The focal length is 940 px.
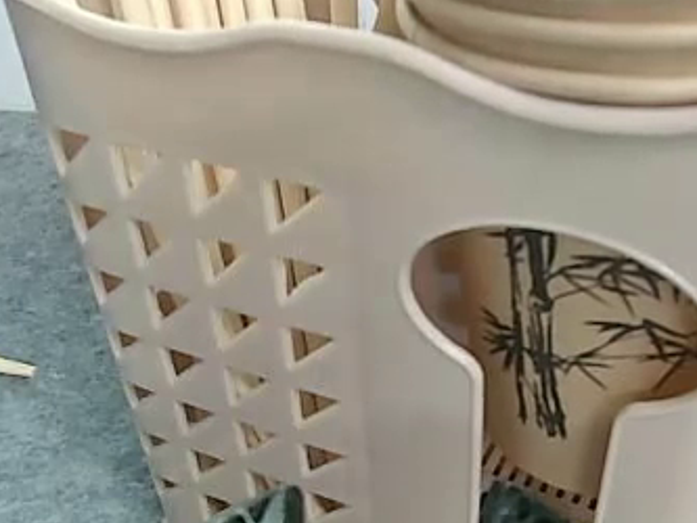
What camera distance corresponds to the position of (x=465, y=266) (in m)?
0.158

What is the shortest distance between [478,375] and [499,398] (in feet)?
0.047

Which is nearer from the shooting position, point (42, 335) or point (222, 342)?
point (222, 342)

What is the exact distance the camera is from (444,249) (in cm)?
15.8

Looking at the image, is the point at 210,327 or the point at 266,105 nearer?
the point at 266,105

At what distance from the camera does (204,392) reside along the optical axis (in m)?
0.200

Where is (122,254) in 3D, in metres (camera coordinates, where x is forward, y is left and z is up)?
(0.186, 0.044, 0.001)

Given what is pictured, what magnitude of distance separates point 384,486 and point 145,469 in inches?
4.58

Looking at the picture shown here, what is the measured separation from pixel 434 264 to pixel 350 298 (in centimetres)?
1.6

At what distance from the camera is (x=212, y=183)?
0.166 m

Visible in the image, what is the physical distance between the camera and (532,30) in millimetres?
120

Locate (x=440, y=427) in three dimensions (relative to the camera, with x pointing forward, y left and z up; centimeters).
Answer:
(17.1, -1.7, -3.0)

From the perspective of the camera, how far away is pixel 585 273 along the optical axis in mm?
141

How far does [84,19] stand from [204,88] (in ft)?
0.073

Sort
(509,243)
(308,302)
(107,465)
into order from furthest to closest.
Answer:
1. (107,465)
2. (308,302)
3. (509,243)

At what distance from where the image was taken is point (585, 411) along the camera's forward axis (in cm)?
15.9

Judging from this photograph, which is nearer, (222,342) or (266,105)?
(266,105)

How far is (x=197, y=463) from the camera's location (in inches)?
8.63

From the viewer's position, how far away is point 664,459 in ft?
0.494

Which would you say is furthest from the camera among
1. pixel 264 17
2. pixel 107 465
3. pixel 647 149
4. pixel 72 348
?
pixel 72 348

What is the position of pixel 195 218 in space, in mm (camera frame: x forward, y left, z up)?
(170, 27, 8)
